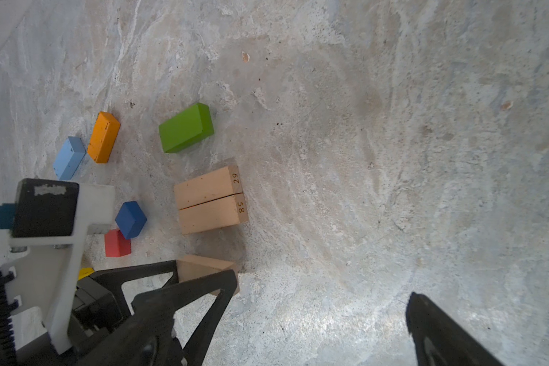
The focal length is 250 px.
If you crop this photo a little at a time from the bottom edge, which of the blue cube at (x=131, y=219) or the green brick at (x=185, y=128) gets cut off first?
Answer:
The blue cube
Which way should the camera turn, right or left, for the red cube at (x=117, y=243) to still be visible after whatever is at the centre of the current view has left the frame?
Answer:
Left
